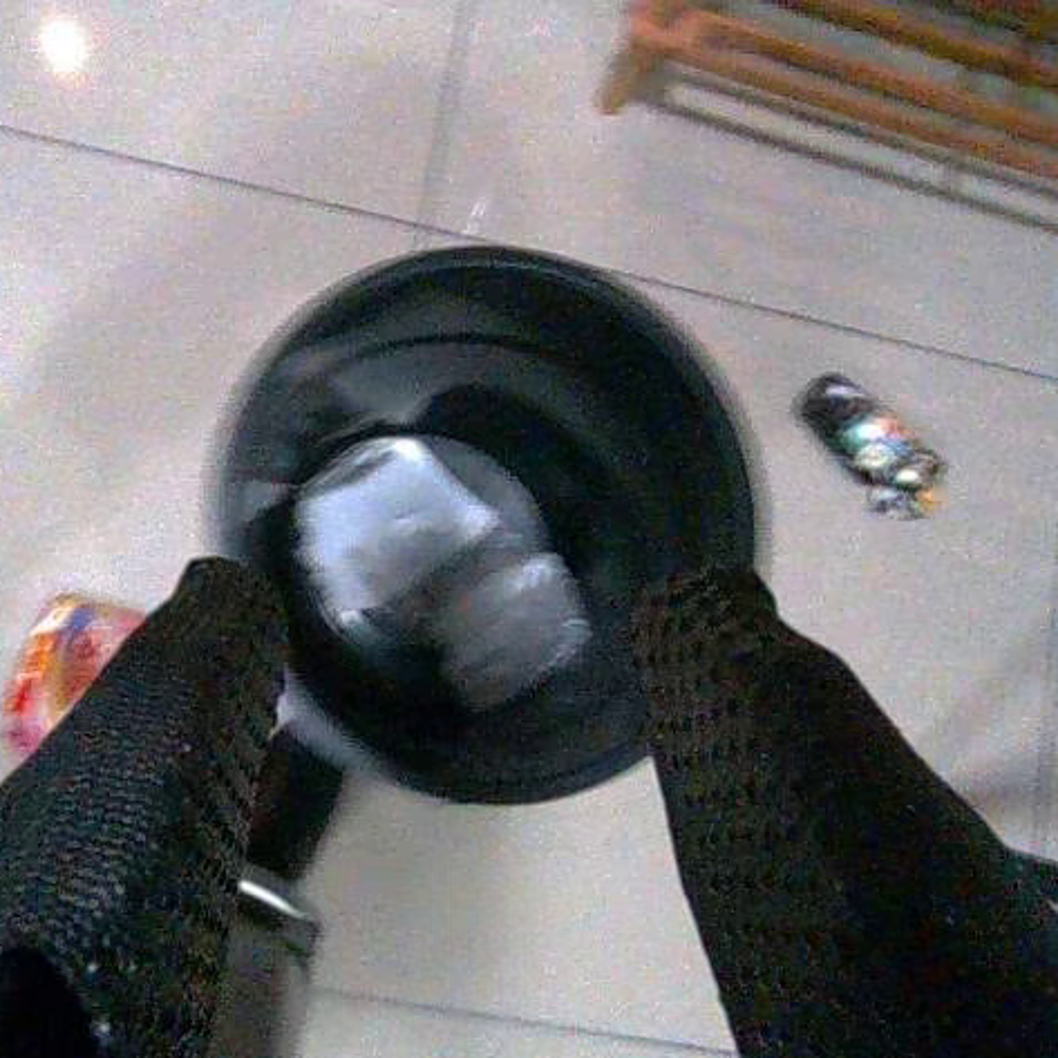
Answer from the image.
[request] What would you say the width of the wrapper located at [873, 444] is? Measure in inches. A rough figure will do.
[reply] Looks like 2 in.
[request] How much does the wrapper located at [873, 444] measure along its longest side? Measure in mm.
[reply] It's about 130 mm long.
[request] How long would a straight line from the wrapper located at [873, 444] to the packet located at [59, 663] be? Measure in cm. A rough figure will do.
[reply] About 60 cm.
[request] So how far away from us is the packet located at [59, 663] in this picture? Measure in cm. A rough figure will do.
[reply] Somewhere near 59 cm.
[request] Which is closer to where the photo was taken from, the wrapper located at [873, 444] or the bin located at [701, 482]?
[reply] The bin is nearer the lens.
